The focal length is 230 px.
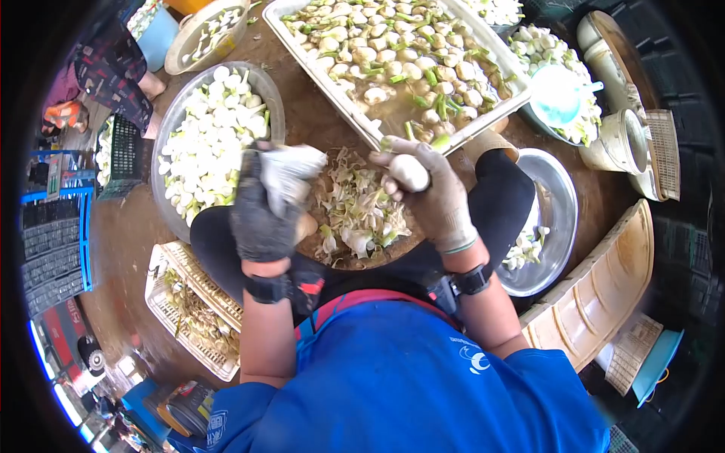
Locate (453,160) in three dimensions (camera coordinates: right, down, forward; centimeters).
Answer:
(30.7, -28.8, 82.6)

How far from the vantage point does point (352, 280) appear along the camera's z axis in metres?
0.43

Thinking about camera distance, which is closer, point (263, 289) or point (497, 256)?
point (263, 289)

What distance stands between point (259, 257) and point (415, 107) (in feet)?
1.63

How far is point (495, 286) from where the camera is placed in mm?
286

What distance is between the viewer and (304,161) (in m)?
0.21

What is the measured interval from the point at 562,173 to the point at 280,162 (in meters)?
0.98

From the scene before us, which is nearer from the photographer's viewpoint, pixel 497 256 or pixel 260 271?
pixel 260 271

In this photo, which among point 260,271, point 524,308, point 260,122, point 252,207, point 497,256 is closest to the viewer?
point 252,207

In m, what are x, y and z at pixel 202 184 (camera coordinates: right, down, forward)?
(-0.615, -0.178, 0.644)

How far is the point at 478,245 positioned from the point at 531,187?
265 mm

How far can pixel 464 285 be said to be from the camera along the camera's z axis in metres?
0.29

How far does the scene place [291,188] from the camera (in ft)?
0.70

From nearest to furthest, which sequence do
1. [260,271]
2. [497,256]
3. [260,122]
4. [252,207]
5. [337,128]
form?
[252,207] → [260,271] → [497,256] → [260,122] → [337,128]

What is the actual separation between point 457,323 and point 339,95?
48.8cm

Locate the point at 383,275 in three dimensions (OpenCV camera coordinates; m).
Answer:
(0.018, 0.079, 0.438)

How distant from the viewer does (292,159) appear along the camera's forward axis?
20.2 centimetres

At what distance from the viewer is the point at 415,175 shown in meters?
0.25

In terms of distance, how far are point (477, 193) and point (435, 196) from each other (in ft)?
0.90

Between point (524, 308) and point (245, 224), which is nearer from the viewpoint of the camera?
point (245, 224)

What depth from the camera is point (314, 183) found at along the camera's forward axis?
0.82 metres

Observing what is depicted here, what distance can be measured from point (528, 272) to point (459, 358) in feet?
3.06

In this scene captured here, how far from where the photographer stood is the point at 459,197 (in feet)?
0.83
